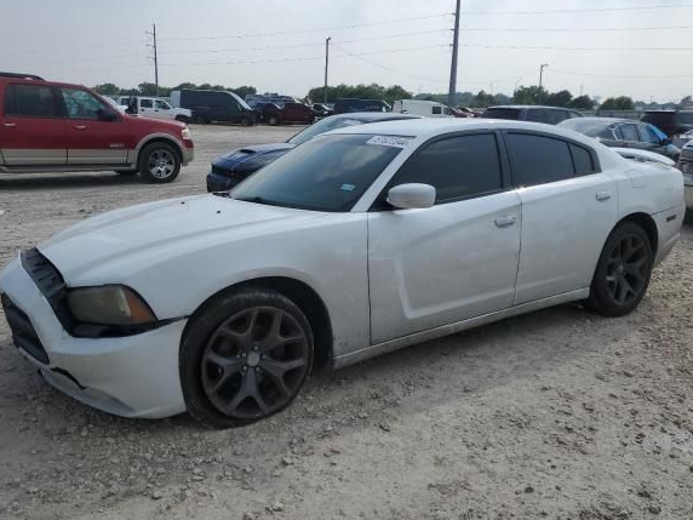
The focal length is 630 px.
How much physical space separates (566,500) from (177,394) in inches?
71.0

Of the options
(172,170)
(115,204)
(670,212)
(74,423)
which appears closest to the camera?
(74,423)

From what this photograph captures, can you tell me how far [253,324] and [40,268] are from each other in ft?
3.96

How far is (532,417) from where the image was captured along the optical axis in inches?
133

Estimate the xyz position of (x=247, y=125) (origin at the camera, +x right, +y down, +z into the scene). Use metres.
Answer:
(-5.85, -7.96, 37.30)

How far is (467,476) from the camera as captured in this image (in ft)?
9.32

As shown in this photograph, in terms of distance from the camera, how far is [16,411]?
3.29m

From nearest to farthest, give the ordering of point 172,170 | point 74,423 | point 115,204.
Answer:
1. point 74,423
2. point 115,204
3. point 172,170

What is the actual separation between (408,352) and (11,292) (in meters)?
2.38

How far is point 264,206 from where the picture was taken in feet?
12.3

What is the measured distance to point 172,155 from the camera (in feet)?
38.7

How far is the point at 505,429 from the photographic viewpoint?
325 centimetres

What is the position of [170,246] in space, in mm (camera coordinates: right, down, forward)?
(-866, -66, 3093)

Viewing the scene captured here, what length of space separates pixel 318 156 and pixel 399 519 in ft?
8.01

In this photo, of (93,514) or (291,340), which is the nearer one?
(93,514)

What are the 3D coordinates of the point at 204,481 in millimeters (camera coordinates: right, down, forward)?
(-625, 974, 2769)

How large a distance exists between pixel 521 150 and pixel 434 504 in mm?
2586

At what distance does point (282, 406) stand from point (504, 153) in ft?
7.34

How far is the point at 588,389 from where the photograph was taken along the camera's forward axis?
3.72 meters

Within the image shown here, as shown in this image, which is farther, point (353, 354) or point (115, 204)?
point (115, 204)

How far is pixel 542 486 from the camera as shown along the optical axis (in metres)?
2.78

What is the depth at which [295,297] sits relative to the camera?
11.1 feet

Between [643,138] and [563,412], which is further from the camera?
[643,138]
